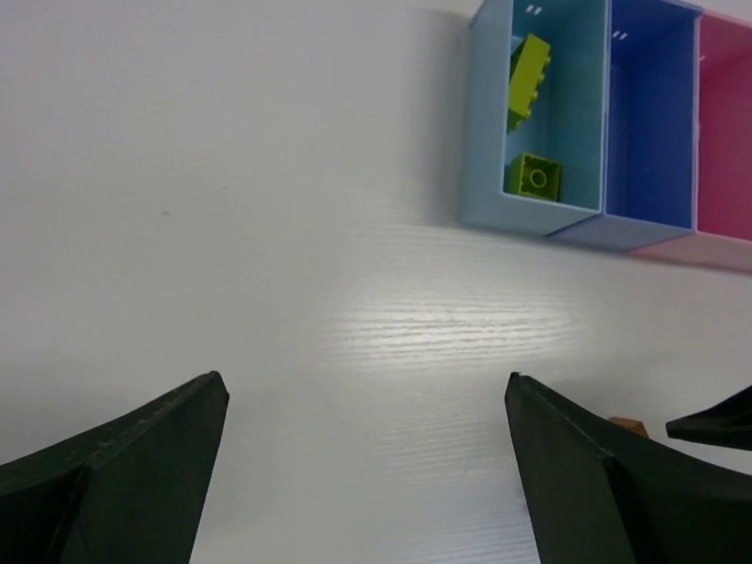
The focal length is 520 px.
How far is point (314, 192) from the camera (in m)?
0.367
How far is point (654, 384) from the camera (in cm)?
42.6
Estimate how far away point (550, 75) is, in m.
0.415
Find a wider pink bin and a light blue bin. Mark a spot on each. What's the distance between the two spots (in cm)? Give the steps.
Wider pink bin: at (751, 227), depth ≈ 39.4 cm
Light blue bin: at (564, 130), depth ≈ 38.9 cm
Difference in the image plane ≈ 16.2 cm
Depth difference = 39.4 - 38.9 = 0.5 cm
Straight-line distance = √(difference in the image plane² + depth difference²) = √(16.2² + 0.5²) = 16.2 cm
